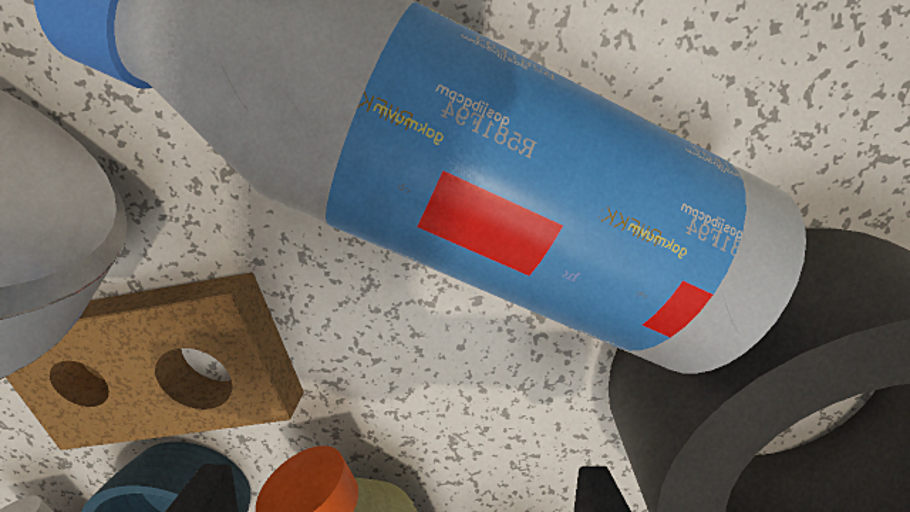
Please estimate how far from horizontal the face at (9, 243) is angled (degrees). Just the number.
90

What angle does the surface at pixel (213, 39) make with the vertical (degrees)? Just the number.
63

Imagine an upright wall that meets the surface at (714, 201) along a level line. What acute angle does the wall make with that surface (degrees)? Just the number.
47

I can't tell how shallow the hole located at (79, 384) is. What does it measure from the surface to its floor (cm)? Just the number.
1.3

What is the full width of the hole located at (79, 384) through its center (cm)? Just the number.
2.0

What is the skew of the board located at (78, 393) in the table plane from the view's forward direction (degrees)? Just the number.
74

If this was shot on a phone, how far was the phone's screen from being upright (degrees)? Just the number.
65

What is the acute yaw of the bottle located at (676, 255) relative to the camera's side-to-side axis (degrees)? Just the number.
25

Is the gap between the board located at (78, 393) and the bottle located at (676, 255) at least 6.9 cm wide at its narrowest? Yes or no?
no

